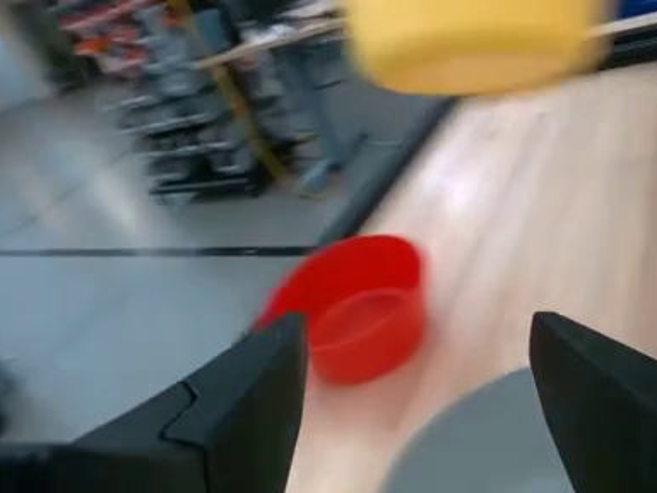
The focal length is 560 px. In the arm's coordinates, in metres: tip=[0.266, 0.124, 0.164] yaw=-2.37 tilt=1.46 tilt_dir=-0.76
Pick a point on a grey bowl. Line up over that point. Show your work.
Grey bowl: pixel (486, 480)
Where the gripper would land: below the image
Error right in the image ≈ -0.010 m
Error up in the image ≈ 0.083 m
Image right, in the arm's axes = (cos(yaw), sin(yaw)) = (cos(-2.37), sin(-2.37)) = (-0.717, -0.697)
Image up, in the arm's axes = (-sin(yaw), cos(yaw)) = (0.697, -0.717)
Move = error right * image right + error up * image up = -0.010 * (-0.717, -0.697) + 0.083 * (0.697, -0.717) = (0.065, -0.053) m
Goal = tip + move = (0.266, 0.124) + (0.065, -0.053) = (0.331, 0.071) m
Distance to move = sqrt(0.065^2 + (-0.053)^2) = 0.084 m
Lined up before the move (within 0.02 m)? 0.084 >= 0.02, so no
